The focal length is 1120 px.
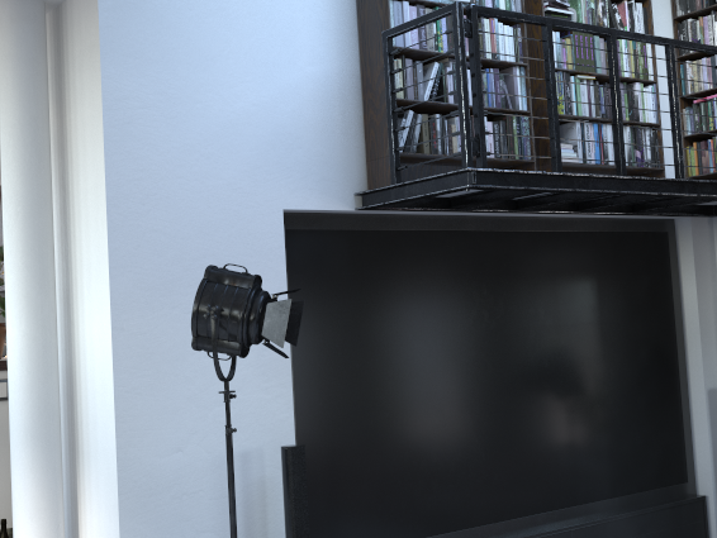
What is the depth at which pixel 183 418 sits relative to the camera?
5.47 m

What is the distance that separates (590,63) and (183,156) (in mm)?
2806

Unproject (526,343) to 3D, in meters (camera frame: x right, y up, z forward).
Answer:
(1.05, -0.47, 7.00)

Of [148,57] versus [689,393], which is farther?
[689,393]

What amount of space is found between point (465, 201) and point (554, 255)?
3.56ft

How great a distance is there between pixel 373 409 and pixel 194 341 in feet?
5.44

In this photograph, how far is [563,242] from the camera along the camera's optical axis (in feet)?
23.8

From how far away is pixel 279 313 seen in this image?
4.80m

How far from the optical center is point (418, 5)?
20.3 feet

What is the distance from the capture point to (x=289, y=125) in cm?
596

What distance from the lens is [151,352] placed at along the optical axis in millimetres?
5405

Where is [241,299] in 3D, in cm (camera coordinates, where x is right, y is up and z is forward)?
(-50, -13, 483)

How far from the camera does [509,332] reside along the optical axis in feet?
22.7

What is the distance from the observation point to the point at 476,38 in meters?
5.54

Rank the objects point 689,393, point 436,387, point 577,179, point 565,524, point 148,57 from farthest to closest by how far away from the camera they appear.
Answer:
point 689,393 → point 565,524 → point 436,387 → point 577,179 → point 148,57

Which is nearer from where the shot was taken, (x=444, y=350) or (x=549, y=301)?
(x=444, y=350)

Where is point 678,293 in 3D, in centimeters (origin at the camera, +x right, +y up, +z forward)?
(227, -17, 790)

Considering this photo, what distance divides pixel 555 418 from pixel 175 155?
3.04 meters

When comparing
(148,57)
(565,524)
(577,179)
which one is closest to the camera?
(148,57)

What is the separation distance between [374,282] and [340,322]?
12.9 inches

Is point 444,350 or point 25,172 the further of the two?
point 444,350

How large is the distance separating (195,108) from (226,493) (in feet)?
6.29

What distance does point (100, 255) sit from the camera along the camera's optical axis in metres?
5.38
